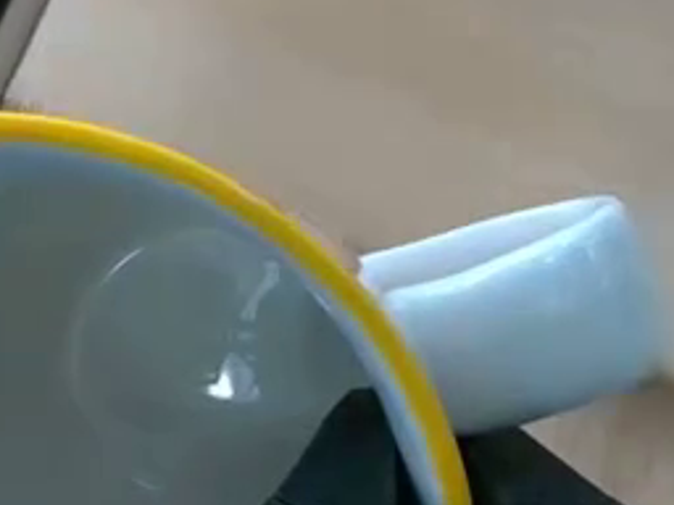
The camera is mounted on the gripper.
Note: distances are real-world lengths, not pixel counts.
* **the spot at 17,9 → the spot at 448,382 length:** 24.9 centimeters
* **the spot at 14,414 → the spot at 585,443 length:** 18.5 centimeters
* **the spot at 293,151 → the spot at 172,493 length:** 13.5 centimeters
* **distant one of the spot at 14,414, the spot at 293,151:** the spot at 293,151
